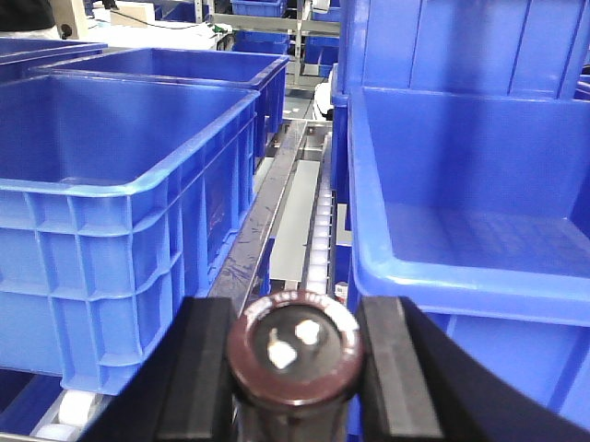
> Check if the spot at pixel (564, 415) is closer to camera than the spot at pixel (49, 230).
yes
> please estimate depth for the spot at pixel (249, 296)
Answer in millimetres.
Roughly 449 millimetres.
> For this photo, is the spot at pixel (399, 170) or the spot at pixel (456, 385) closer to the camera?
Looks like the spot at pixel (456, 385).
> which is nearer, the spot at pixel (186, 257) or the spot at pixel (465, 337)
The spot at pixel (465, 337).
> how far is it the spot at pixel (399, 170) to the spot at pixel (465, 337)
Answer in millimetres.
I get 469 millimetres.
